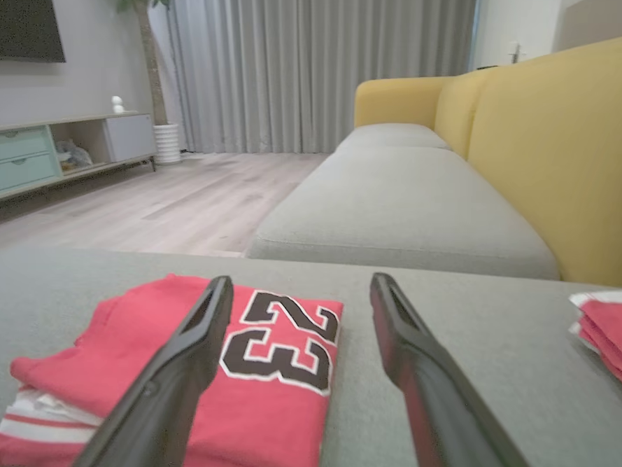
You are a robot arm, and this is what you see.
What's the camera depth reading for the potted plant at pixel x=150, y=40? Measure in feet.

9.9 ft

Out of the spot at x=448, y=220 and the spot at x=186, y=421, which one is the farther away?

the spot at x=448, y=220

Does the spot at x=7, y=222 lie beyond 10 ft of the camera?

no

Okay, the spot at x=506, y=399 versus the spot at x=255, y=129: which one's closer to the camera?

the spot at x=506, y=399

